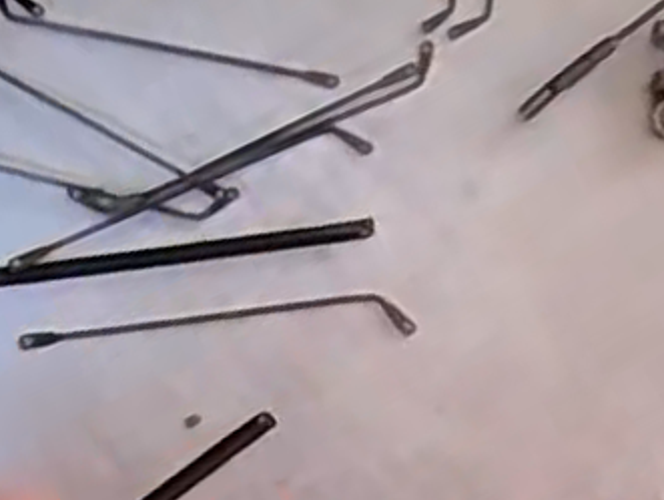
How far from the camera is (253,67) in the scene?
305mm

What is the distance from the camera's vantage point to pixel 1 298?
11.13 inches

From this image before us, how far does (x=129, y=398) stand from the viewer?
281mm

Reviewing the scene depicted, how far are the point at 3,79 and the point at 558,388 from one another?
0.480 ft

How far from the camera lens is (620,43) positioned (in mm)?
308

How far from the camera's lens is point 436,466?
0.931 feet

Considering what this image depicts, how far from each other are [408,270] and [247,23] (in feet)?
0.23

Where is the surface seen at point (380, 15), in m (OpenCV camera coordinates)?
(0.012, -0.057, 0.310)

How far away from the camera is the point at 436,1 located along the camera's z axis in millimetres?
312

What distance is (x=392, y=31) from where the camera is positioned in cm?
30.9

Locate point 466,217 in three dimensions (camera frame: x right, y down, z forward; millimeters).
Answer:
(31, -7, 298)

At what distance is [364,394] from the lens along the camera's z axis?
286 mm

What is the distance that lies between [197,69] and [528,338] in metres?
0.10

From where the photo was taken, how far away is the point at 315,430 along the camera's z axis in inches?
11.09

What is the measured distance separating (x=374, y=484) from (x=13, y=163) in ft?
0.36

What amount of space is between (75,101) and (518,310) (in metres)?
0.11

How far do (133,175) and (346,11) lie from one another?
2.62 inches

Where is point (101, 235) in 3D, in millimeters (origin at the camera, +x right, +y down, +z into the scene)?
(-52, -3, 288)
